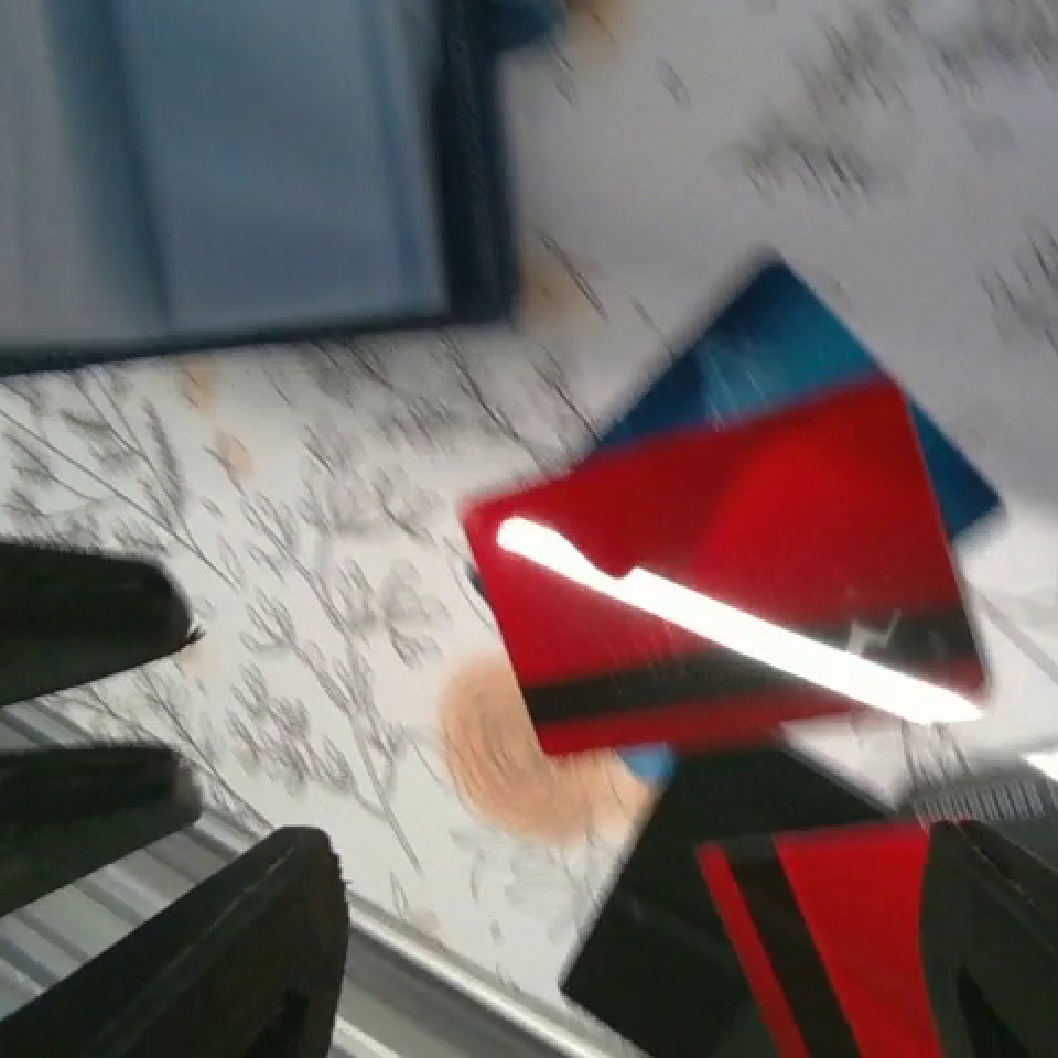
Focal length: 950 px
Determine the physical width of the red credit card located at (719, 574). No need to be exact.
I'd say 6 centimeters.
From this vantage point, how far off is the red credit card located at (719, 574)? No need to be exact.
Estimated at 16 centimeters.
